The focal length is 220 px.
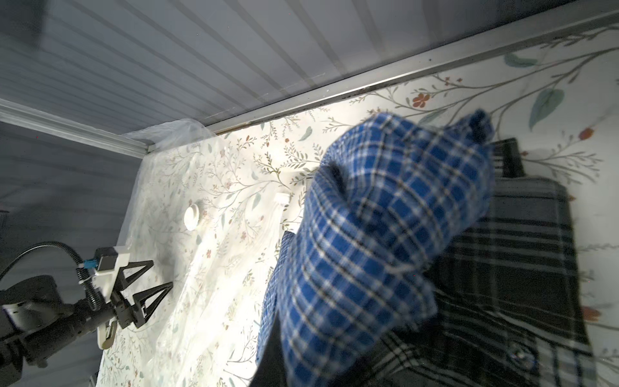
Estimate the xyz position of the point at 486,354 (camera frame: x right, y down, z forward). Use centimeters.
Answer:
(13.2, 10.8, 15.3)

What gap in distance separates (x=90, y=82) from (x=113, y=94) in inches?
1.56

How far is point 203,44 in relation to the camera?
0.290 m

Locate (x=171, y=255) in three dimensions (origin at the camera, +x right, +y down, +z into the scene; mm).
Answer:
(-315, 146, 528)

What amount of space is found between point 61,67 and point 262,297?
20.87 inches

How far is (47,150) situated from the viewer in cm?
63.0

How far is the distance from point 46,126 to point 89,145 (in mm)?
98

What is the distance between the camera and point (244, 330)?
339 millimetres

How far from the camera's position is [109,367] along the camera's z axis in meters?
0.635

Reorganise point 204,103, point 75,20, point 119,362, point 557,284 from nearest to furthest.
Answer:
point 557,284, point 75,20, point 204,103, point 119,362

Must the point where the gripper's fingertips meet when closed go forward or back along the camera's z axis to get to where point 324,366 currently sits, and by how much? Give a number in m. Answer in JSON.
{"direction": "back", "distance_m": 0.039}

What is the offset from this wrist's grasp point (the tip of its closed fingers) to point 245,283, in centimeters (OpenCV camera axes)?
(-9.4, 9.2, 26.3)

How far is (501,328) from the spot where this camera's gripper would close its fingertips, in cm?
15.5

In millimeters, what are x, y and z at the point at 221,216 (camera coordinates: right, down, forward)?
(-159, 47, 433)

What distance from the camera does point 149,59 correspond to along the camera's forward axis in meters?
0.337

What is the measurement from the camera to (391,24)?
22.1 cm

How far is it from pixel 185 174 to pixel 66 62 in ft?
0.904

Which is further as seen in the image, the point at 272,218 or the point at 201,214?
the point at 201,214

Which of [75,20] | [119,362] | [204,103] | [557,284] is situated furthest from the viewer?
[119,362]

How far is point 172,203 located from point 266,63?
0.448 meters

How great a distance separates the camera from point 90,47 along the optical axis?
331mm

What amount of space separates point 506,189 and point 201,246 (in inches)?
18.98

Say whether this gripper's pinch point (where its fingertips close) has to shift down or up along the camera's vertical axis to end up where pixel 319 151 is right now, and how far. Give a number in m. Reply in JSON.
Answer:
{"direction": "up", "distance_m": 0.104}

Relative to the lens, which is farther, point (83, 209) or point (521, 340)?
point (83, 209)

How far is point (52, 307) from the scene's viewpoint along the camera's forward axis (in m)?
0.339

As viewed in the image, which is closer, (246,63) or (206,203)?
(246,63)

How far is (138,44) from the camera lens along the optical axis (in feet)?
1.007
